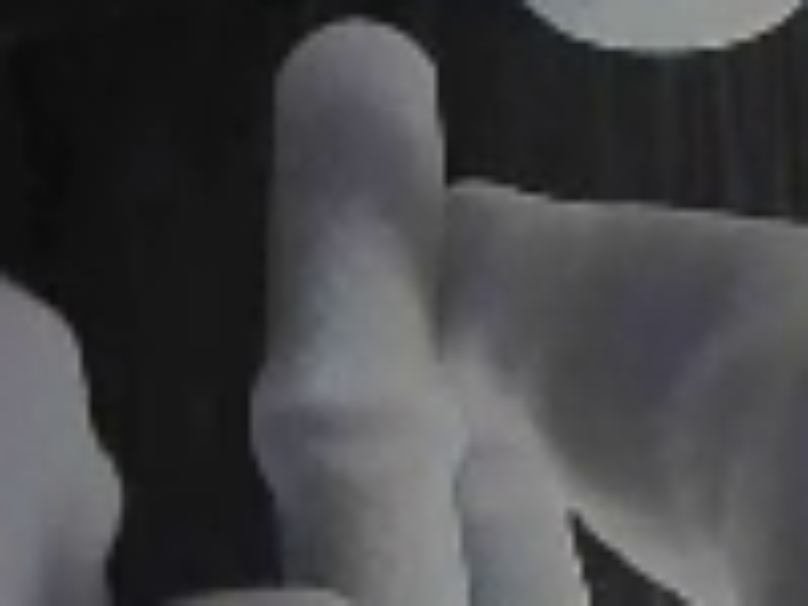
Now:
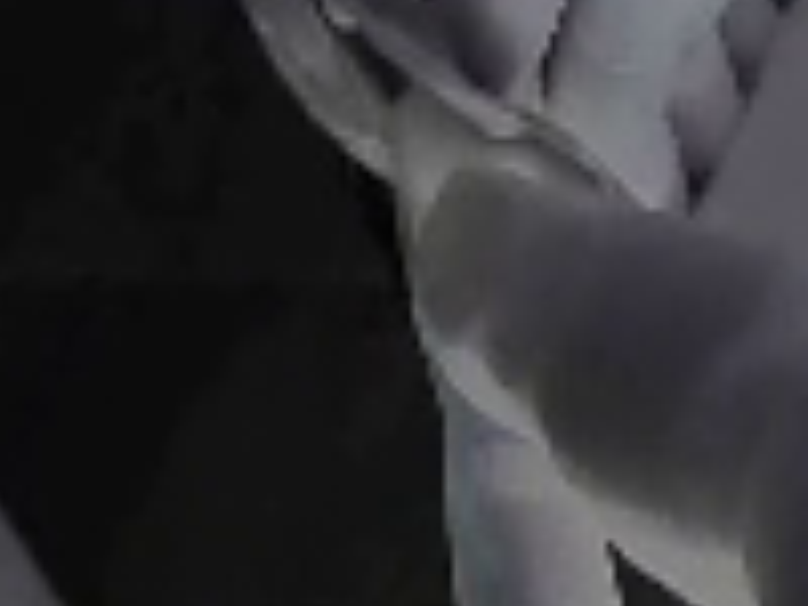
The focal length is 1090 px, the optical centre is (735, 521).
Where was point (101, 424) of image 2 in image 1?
[15, 181]
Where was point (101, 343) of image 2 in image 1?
[1, 104]
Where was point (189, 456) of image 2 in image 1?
[107, 188]
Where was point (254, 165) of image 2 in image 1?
out of view
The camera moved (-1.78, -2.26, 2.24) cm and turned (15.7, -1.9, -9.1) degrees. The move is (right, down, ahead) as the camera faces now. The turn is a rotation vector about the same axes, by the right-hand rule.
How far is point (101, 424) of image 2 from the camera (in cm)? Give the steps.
Same point in image 1: (15, 181)
Lens distortion: too large to triangulate
Depth by eye ~ 58.2 cm
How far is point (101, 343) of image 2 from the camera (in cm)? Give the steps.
Same point in image 1: (1, 104)
Lens distortion: too large to triangulate
Depth by eye ~ 57.4 cm
